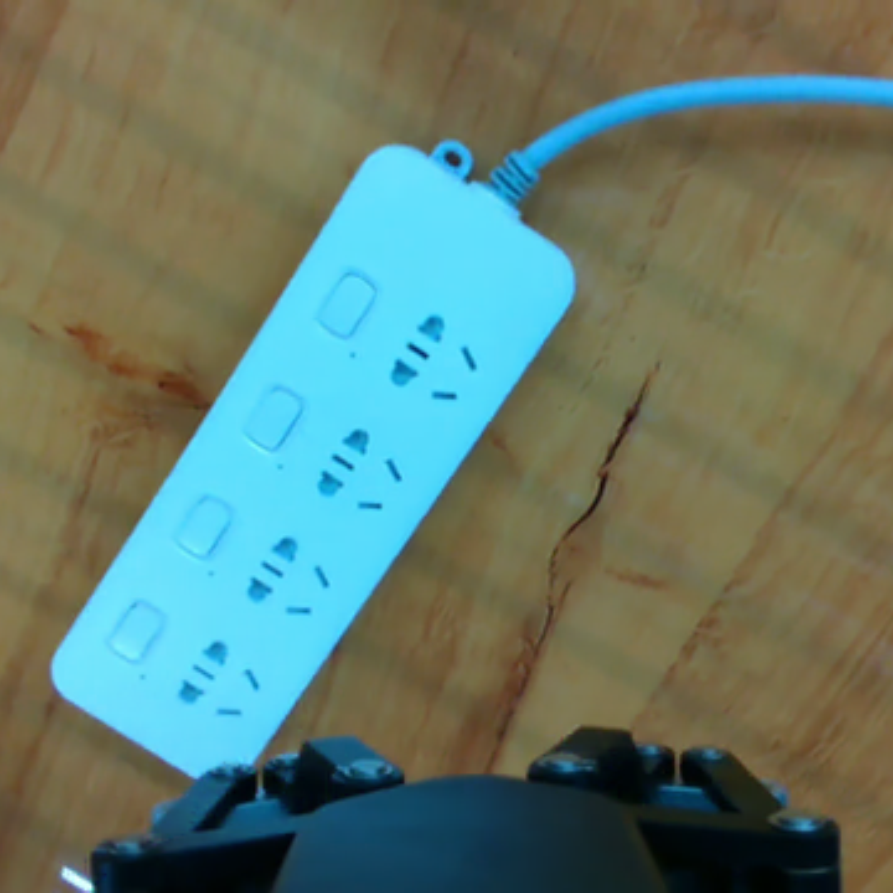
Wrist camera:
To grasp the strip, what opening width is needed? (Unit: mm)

74 millimetres

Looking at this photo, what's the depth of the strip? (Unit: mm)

353 millimetres

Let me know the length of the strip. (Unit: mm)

211 millimetres

